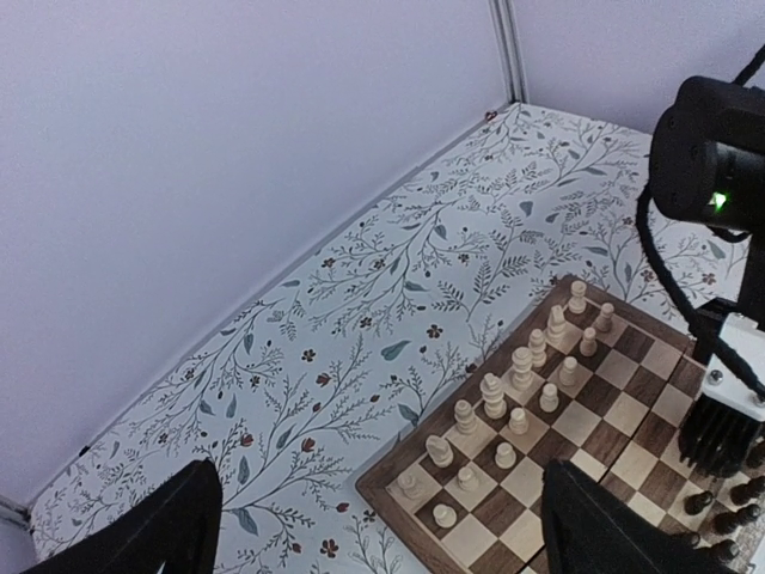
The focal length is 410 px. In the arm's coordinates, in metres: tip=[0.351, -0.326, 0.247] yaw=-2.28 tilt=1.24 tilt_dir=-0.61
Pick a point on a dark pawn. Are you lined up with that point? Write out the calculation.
Dark pawn: at (699, 501)
Where the gripper would land if lowered straight down: (464, 557)
Offset right in the picture ≈ 0.171 m
Offset up in the picture ≈ -0.002 m
Picture right, in the arm's axes = (cos(yaw), sin(yaw)) = (cos(-2.28), sin(-2.28)) = (-0.651, -0.759)
Picture up, in the arm's axes = (-sin(yaw), cos(yaw)) = (0.759, -0.651)
Move = offset right × picture right + offset up × picture up = 0.171 × (-0.651, -0.759) + (-0.002) × (0.759, -0.651) = (-0.113, -0.128) m
Target = tip + move = (0.351, -0.326) + (-0.113, -0.128) = (0.238, -0.454) m
Length of the move = √((-0.113)² + (-0.128)²) = 0.171 m
Lined up (within 0.02 m)? 0.171 ≥ 0.02, so no
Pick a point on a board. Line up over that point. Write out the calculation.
Board: at (614, 423)
Where the gripper would land if lowered straight down: (464, 557)
Offset right in the picture ≈ 0.130 m
Offset up in the picture ≈ 0.082 m
Picture right, in the arm's axes = (cos(yaw), sin(yaw)) = (cos(-2.28), sin(-2.28)) = (-0.651, -0.759)
Picture up, in the arm's axes = (-sin(yaw), cos(yaw)) = (0.759, -0.651)
Move = offset right × picture right + offset up × picture up = 0.130 × (-0.651, -0.759) + 0.082 × (0.759, -0.651) = (-0.022, -0.152) m
Target = tip + move = (0.351, -0.326) + (-0.022, -0.152) = (0.329, -0.478) m
Length of the move = √((-0.022)² + (-0.152)²) = 0.154 m
Lined up before the move (within 0.02 m)? 0.154 ≥ 0.02, so no
